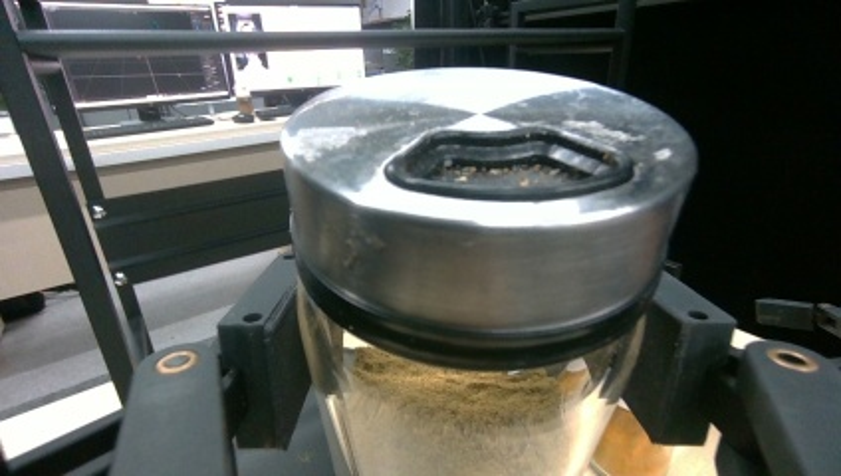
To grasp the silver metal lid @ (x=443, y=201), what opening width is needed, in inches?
2.0

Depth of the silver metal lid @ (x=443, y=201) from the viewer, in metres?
0.050

